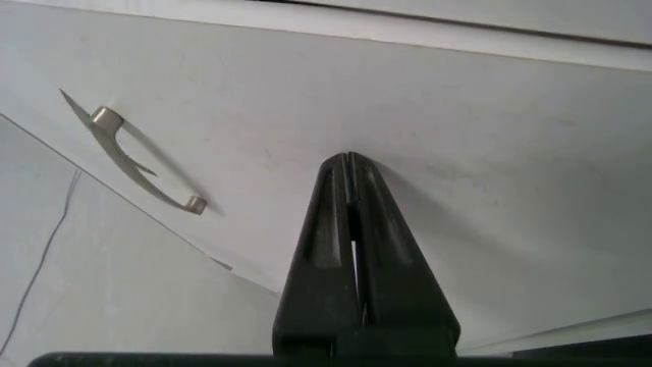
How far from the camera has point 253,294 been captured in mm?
892

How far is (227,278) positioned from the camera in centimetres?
92.3

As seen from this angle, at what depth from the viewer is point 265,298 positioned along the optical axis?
88.0 cm
